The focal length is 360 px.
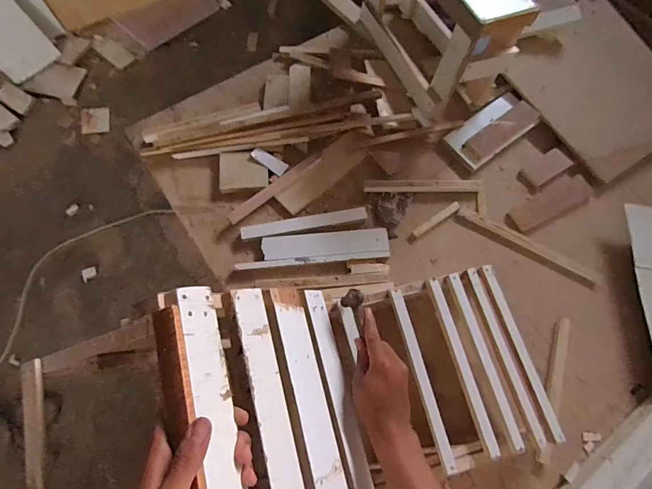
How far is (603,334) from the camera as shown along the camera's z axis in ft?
2.21

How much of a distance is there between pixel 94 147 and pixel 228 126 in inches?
47.75

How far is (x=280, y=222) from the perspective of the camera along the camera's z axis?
2.307 ft

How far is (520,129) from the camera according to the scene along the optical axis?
81.9 cm

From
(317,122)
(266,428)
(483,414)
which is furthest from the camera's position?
(317,122)

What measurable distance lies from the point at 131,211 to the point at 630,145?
1.88 m

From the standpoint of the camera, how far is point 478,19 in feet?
2.02

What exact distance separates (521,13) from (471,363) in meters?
0.60

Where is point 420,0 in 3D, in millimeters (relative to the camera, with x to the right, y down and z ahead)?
(234, -602, 897)

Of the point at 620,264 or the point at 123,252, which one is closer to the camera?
the point at 620,264

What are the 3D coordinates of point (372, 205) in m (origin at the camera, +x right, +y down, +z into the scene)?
(0.097, -0.081, 0.759)

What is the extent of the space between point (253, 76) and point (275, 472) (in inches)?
32.91

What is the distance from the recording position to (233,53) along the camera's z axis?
1.96m

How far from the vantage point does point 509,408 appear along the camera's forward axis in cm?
56.8

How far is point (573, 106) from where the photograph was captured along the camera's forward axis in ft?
2.78

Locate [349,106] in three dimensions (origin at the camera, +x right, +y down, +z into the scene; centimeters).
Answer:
(5.2, -30.9, 81.4)

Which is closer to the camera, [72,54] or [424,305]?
[424,305]

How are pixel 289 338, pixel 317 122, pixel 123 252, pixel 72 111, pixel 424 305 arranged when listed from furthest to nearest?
1. pixel 72 111
2. pixel 123 252
3. pixel 317 122
4. pixel 424 305
5. pixel 289 338

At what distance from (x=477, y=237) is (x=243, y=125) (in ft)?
1.79

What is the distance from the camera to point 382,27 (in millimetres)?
856

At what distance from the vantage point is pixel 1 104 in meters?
1.63

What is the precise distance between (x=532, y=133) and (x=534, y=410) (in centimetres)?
58.9

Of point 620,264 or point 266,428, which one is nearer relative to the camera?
point 266,428
